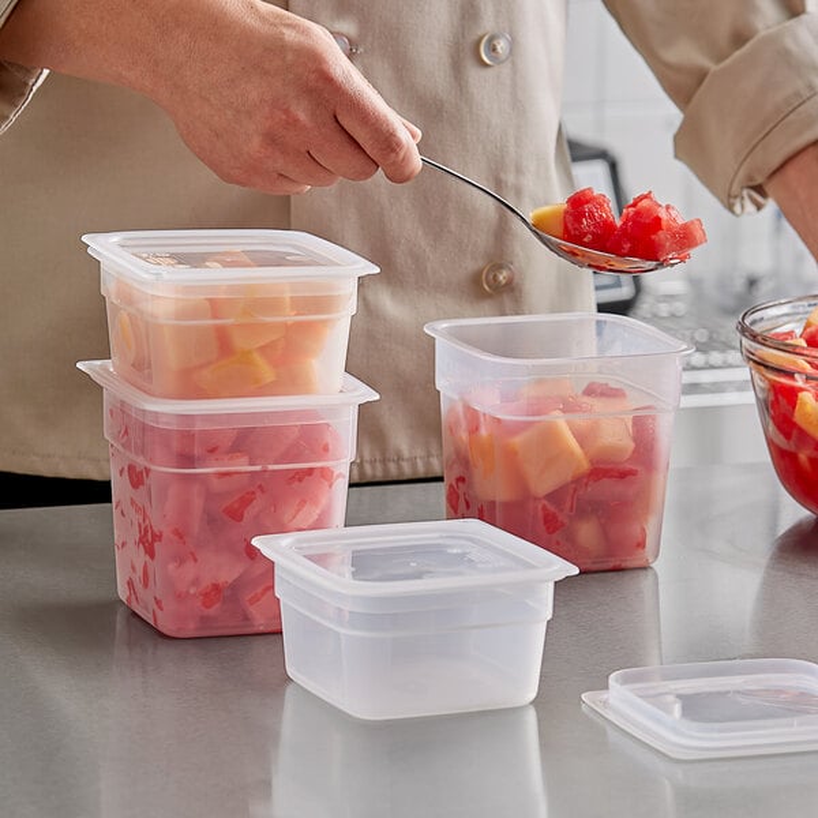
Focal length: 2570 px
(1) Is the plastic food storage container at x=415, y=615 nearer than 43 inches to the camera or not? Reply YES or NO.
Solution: NO.
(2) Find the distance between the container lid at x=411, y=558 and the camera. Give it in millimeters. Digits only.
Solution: 1589
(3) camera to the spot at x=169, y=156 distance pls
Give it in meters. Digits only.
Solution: 2.013
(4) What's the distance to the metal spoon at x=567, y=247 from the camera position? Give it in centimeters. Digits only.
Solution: 181.4
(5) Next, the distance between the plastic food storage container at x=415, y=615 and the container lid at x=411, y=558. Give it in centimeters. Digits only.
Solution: 9.0
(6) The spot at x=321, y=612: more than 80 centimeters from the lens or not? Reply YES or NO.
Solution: YES.
